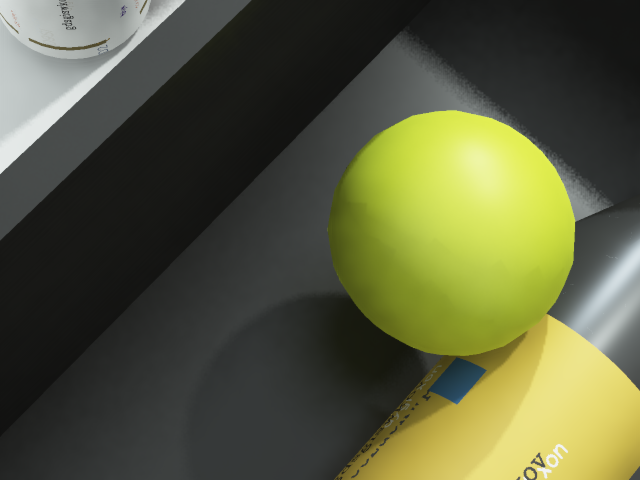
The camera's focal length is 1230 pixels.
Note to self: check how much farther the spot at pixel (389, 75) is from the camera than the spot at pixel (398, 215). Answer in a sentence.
Along the depth axis, the spot at pixel (389, 75) lies beyond the spot at pixel (398, 215) by 14.0 cm.
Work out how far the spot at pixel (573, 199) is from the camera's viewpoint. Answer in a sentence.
The camera sees the spot at pixel (573, 199) at a depth of 49.8 cm.
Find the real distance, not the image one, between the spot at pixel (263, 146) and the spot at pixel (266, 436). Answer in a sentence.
Between the spot at pixel (263, 146) and the spot at pixel (266, 436), the distance is 10.9 cm.
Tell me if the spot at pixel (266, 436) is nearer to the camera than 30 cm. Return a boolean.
False
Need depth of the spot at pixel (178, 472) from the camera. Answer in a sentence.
The spot at pixel (178, 472) appears at a camera distance of 45.4 cm.
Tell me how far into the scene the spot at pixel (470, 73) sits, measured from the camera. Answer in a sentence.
The depth at the spot at pixel (470, 73) is 50.9 cm.
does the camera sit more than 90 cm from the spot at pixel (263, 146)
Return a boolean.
False
